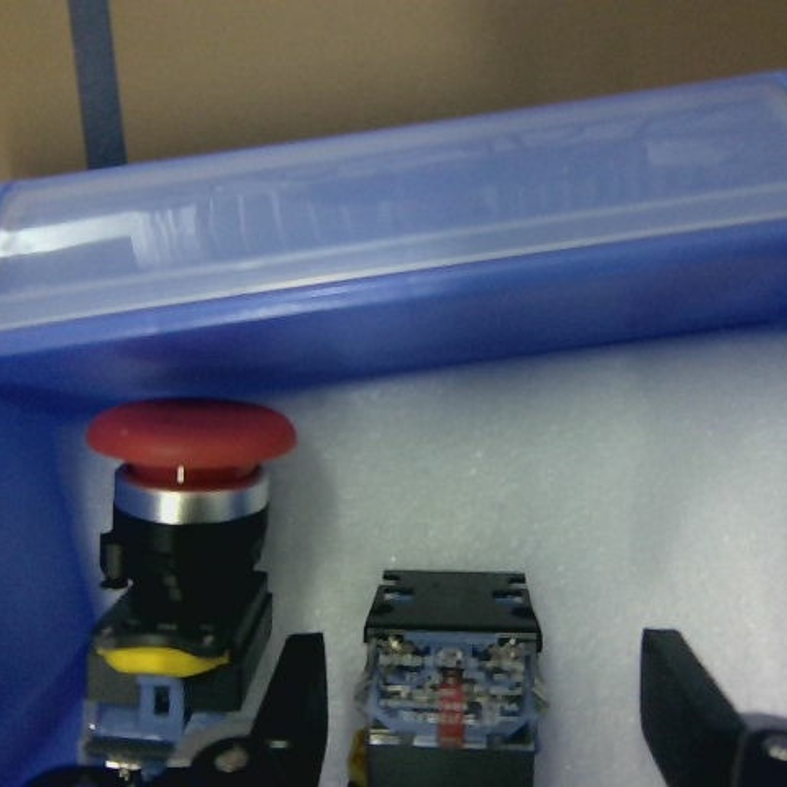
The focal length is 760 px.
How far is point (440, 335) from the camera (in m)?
0.151
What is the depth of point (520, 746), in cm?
14.8
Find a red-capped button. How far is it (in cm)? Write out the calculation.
Pixel: (174, 441)
Edge pixels: (89, 442), (294, 442)
Size in the image = 294 − 89 = 205 px
Real size ≈ 3.8 cm
Distance from the camera = focal length × real size ÷ size in the image = 760 × 3.8 ÷ 205 = 14.1 cm
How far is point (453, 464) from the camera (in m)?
0.174
